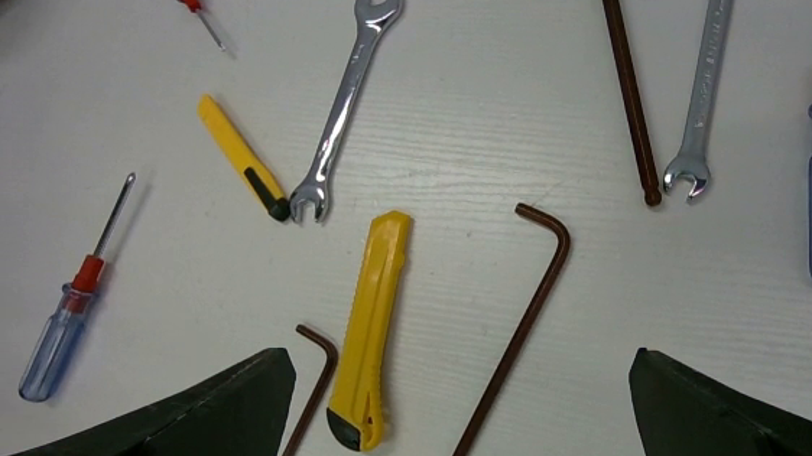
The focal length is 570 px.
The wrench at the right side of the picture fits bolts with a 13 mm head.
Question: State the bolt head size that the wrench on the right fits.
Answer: 13 mm

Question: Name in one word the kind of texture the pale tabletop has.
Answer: Woodgrain

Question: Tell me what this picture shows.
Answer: Several hand tools, including wrenches, hex keys, yellow utility knives and screwdrivers, lie spread out on a pale surface, with dark gripper fingers at the bottom edge.

Question: need to line the fingers up with the yellow knife at (369,329), which way, left or right?
Answer: Left.

Question: Please find the distance between the dark bent key at (516,338) and the gripper's fingertips.
Answer: 13.4 centimeters.

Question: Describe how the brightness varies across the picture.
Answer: The lighting is soft and even over most of the surface, with the top left corner looking darker.

